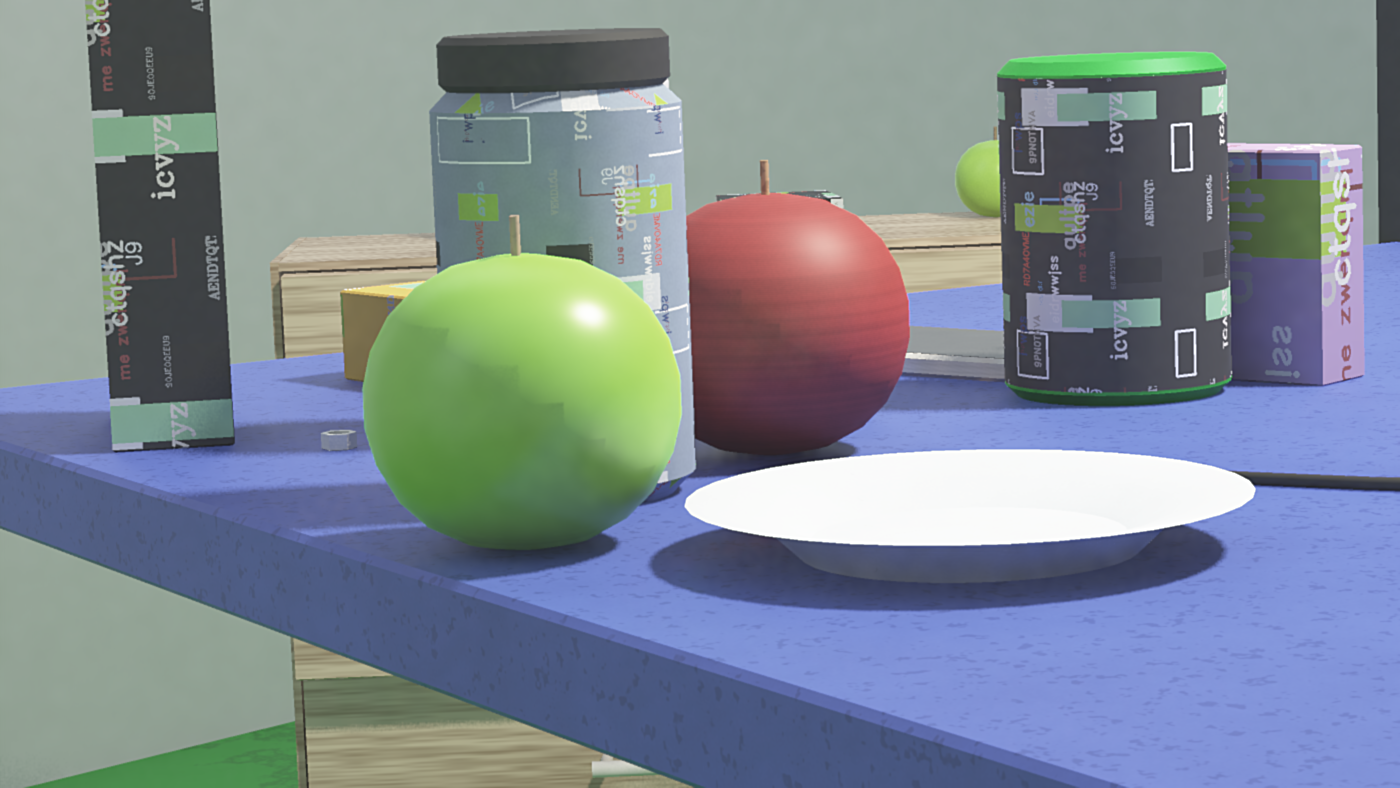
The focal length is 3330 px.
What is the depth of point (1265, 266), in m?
1.10
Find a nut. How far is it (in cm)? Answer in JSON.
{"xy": [339, 440], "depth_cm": 103.3}
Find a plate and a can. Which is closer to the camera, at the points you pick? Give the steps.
Plate: at (970, 511), depth ≈ 85.8 cm
Can: at (1115, 227), depth ≈ 105.4 cm
Comparison: 85.8 < 105.4
Closer to the camera: plate
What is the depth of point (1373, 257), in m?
1.51
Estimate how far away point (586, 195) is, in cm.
89.1
